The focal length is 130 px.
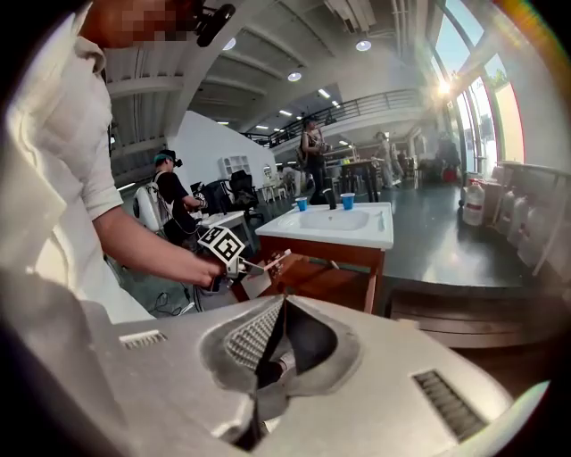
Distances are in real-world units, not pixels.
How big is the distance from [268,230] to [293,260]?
377 millimetres

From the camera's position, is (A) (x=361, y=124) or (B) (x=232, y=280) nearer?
(B) (x=232, y=280)

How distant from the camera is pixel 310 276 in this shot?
2.571ft

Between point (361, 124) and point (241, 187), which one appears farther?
point (361, 124)

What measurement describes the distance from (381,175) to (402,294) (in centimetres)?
377.3

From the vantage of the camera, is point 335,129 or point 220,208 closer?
point 220,208

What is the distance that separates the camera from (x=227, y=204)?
265.0cm

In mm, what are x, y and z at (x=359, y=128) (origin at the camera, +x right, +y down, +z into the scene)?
(2777, -3900, 4085)

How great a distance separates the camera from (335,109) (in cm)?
420.2

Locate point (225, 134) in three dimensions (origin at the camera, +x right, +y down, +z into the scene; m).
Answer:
(-1.939, -2.993, 3.451)

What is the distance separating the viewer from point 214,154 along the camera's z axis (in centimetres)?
326.3

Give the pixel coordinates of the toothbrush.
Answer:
(277, 261)

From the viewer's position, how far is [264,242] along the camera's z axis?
0.695 m

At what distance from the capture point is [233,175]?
2.654 m

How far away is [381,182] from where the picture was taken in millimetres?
3249

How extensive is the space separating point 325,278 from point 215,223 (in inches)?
42.60

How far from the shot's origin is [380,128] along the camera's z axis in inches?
150.17

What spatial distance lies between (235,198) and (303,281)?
8.308 ft
